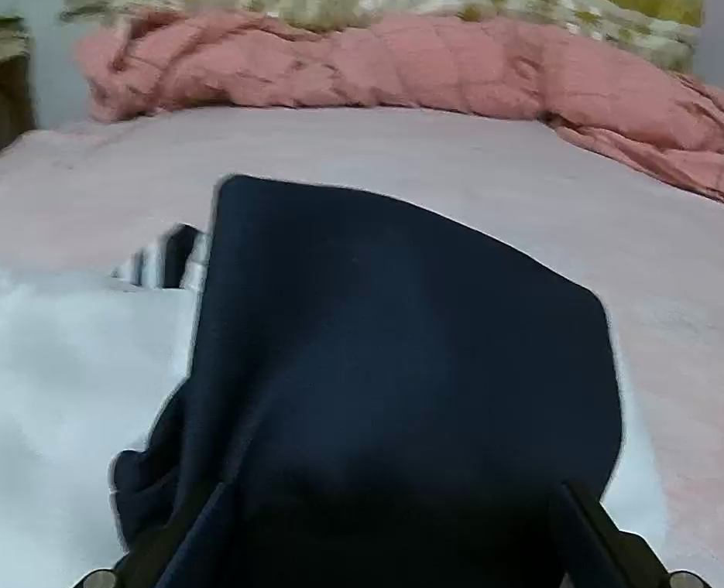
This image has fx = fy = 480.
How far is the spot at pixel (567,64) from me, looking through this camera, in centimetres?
72.7 centimetres
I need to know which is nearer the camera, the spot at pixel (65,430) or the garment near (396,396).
The garment near (396,396)
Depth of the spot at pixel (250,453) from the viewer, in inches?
4.1 inches
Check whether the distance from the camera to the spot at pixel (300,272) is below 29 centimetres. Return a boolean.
True
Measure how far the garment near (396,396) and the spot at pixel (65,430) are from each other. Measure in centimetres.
11.5 centimetres
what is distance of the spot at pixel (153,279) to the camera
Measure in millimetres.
245 millimetres
